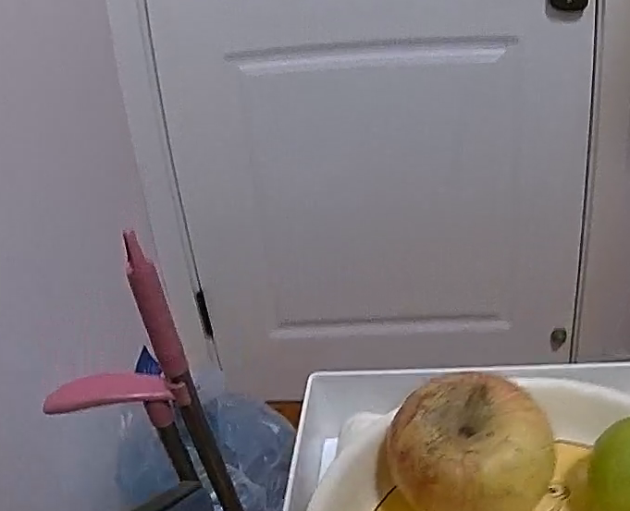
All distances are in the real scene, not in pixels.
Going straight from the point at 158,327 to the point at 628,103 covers 0.968 metres.
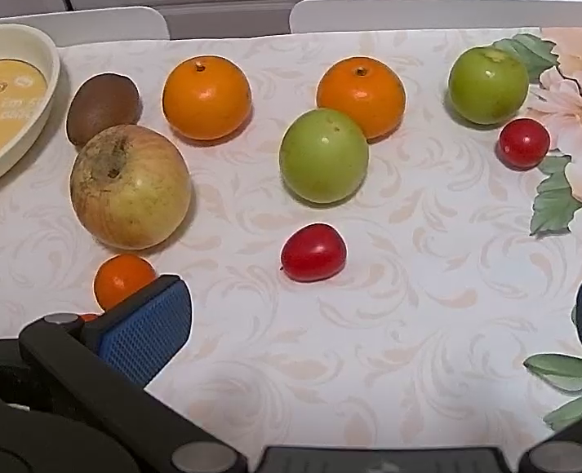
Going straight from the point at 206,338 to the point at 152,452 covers 0.274 metres.
